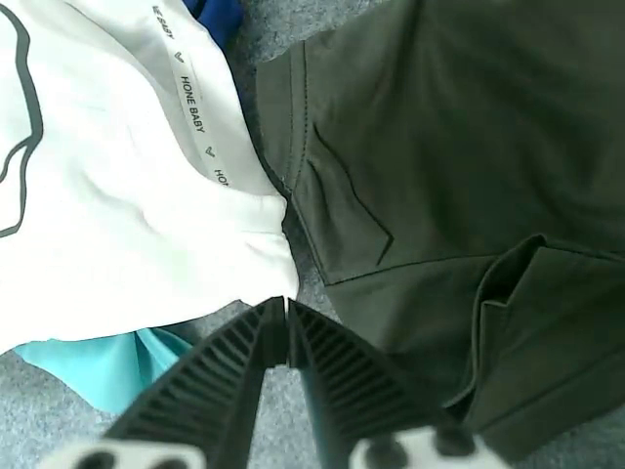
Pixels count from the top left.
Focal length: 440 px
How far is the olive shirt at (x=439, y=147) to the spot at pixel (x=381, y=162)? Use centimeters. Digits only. 2.9
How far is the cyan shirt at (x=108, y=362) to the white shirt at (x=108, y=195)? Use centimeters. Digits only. 9.5
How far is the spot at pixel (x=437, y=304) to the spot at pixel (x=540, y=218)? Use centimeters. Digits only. 6.1
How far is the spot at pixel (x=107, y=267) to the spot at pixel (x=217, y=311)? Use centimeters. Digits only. 6.4
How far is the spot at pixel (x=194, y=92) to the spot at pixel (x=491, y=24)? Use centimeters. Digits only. 14.1
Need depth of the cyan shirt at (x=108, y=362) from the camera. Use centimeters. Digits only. 23.2
